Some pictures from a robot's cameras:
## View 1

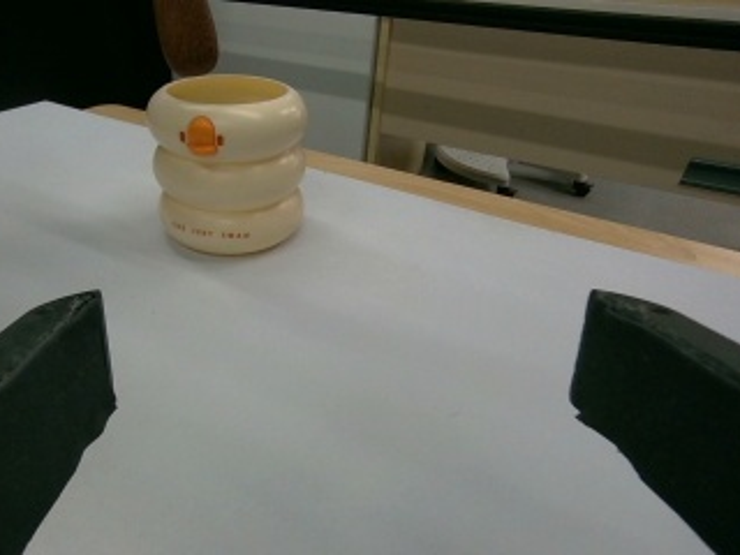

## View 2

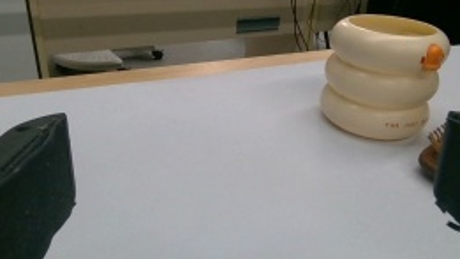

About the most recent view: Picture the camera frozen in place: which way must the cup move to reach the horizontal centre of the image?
left

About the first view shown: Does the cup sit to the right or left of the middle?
left

